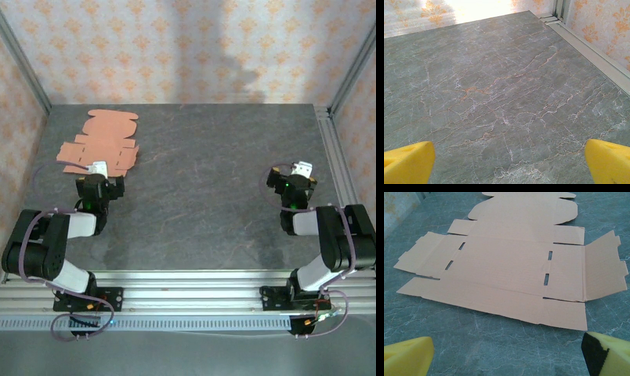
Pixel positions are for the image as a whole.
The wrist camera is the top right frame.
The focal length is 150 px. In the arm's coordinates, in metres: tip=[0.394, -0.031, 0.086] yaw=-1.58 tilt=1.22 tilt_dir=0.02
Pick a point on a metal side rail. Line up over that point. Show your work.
Metal side rail: pixel (591, 49)
Spot straight below the gripper: (515, 177)
Gap right in the picture ~ 0.167 m
Gap up in the picture ~ 0.239 m
Picture right, in the arm's axes = (cos(yaw), sin(yaw)) = (cos(-1.58), sin(-1.58)) = (-0.009, -1.000)
Picture up, in the arm's axes = (-sin(yaw), cos(yaw)) = (1.000, -0.009)
Move = gap right * picture right + gap up * picture up = 0.167 * (-0.009, -1.000) + 0.239 * (1.000, -0.009) = (0.237, -0.169) m
Goal = tip + move = (0.394, -0.031) + (0.237, -0.169) = (0.631, -0.200) m
Length of the move = sqrt(0.237**2 + (-0.169)**2) = 0.291 m
Lined up before the move (within 0.02 m)? 0.291 >= 0.02, so no
